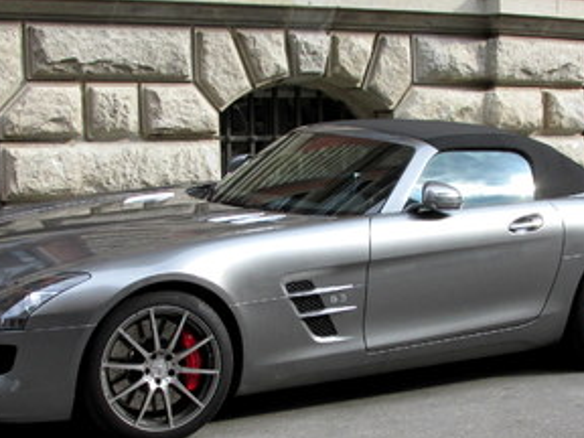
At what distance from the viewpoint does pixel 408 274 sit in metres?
6.19

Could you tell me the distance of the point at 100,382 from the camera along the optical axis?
5.35 m

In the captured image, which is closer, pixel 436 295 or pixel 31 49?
pixel 436 295

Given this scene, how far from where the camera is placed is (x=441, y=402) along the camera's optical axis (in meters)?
6.38

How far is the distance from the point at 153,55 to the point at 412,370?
4275mm

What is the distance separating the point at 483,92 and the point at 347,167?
5849 mm

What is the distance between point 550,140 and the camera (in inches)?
496

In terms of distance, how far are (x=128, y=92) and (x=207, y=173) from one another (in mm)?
934

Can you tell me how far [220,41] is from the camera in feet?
35.1

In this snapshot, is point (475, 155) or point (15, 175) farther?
point (15, 175)

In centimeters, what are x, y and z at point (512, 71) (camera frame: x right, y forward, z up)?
(207, 1219, 139)

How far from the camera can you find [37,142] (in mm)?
9959

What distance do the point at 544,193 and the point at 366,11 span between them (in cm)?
488

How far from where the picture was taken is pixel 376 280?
239 inches

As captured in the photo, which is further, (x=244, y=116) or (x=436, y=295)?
(x=244, y=116)

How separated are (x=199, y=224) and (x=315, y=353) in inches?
32.1

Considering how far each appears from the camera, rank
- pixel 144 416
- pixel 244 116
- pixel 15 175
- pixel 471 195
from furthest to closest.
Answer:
pixel 244 116 → pixel 15 175 → pixel 471 195 → pixel 144 416

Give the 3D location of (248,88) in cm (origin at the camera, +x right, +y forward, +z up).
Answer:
(-36, 1090, 110)

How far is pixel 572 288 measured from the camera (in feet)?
22.6

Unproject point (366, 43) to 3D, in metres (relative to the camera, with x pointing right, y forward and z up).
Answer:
(0.66, 11.52, 1.56)

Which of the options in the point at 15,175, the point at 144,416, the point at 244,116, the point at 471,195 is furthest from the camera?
the point at 244,116

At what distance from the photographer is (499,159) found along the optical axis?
6884mm

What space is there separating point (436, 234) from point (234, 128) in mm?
5474
